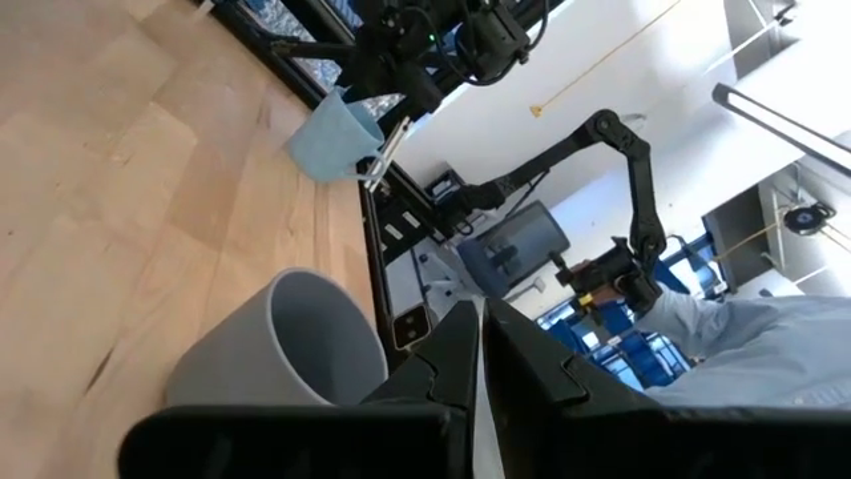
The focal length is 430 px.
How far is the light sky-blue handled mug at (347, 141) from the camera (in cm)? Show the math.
True span ≈ 11.3 cm
Edges: (315, 180), (370, 115)
Apparent span = √((370 - 315)² + (180 - 115)²) = 85 px
Distance = focal length × true span / apparent span = 430 × 11.3 / 85 = 57.2 cm
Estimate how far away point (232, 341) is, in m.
0.20
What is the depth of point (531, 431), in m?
0.06
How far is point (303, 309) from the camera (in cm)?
25.9
